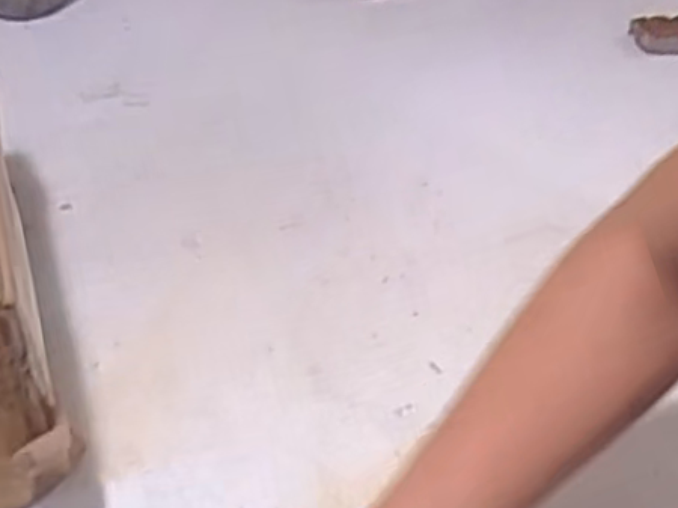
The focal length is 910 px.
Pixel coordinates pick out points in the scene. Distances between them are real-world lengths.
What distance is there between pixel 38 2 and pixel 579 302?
73.0 centimetres

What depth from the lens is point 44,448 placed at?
444 mm

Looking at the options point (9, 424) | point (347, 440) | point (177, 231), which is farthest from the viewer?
point (177, 231)

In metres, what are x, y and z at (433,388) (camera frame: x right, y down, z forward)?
(0.056, 0.079, 0.537)

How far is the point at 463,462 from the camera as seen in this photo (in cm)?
39.1

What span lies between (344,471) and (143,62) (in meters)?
0.499

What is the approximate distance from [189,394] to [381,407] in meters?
0.110

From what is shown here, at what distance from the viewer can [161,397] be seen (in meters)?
0.537

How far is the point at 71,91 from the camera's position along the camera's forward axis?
0.794 metres

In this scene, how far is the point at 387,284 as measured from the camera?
621 millimetres

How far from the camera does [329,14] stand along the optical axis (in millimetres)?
954

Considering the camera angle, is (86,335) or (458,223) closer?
(86,335)

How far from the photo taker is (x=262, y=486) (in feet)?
1.597

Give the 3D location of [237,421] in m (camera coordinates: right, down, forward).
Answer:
(-0.055, 0.093, 0.524)

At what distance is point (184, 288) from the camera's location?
0.605 metres

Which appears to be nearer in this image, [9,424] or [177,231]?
[9,424]

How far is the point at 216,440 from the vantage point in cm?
51.3

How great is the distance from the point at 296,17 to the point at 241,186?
298mm

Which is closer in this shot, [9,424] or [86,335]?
[9,424]

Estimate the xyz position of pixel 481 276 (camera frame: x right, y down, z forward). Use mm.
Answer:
(99, 16, 629)

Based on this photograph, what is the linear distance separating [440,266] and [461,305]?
4.9 centimetres

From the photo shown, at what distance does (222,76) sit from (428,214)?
0.260 metres

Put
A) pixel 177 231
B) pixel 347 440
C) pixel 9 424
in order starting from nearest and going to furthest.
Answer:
pixel 9 424, pixel 347 440, pixel 177 231
